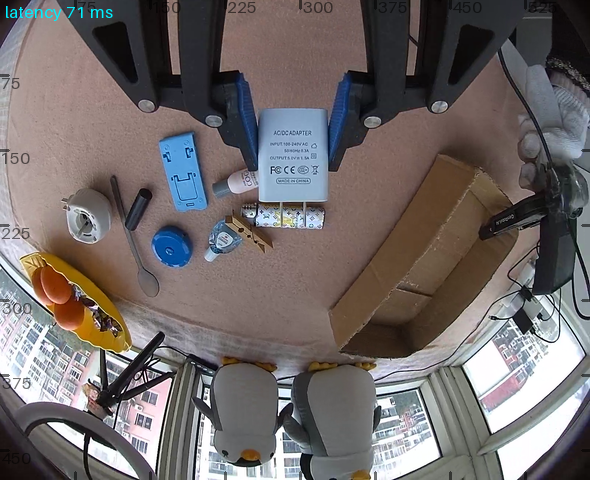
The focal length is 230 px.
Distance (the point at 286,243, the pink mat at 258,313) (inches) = 5
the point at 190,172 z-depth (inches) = 8
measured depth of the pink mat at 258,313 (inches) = 12
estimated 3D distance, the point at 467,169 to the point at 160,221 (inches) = 13
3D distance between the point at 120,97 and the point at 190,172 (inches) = 5
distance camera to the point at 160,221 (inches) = 9
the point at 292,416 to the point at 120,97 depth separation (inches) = 7
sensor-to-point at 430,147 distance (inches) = 8
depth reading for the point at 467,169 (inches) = 6
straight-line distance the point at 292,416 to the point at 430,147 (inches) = 19
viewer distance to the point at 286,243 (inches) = 10
